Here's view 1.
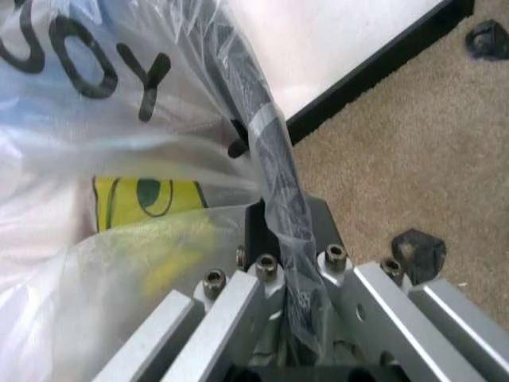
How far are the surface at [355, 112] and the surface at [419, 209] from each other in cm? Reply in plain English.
Roughly 17.8 centimetres.
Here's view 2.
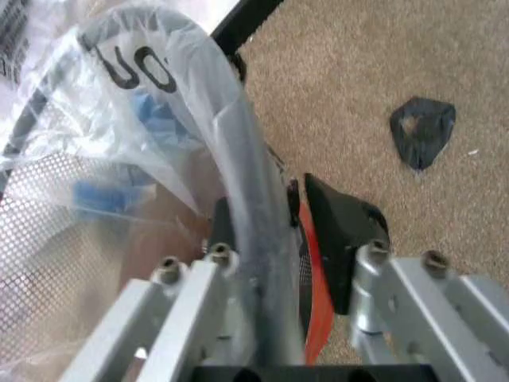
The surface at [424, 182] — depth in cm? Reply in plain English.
It's 28.6 centimetres away.
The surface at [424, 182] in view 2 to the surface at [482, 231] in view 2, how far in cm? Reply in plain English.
roughly 6.3 centimetres
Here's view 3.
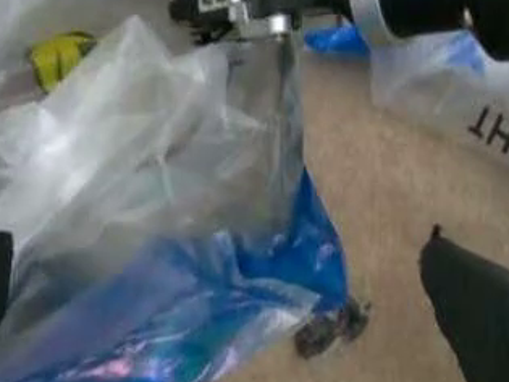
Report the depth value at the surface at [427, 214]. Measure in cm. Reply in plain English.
The camera is 60.5 centimetres from the surface at [427, 214].
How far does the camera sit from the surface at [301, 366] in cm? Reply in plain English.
The surface at [301, 366] sits about 52.0 centimetres away.
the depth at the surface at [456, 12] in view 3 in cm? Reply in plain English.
Depth: 22.3 centimetres.
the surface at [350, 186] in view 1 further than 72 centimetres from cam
no
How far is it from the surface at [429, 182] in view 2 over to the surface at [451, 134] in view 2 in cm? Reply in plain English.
Straight line: 4.7 centimetres.
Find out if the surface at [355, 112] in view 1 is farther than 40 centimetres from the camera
yes
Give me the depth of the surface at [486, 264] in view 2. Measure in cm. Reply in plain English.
Approximately 24.2 centimetres.
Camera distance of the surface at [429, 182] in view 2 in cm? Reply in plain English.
Somewhere near 28.3 centimetres.
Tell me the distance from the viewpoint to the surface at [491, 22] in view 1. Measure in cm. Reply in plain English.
Maybe 42.2 centimetres.
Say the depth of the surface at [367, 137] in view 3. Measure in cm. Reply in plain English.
Maybe 65.2 centimetres.
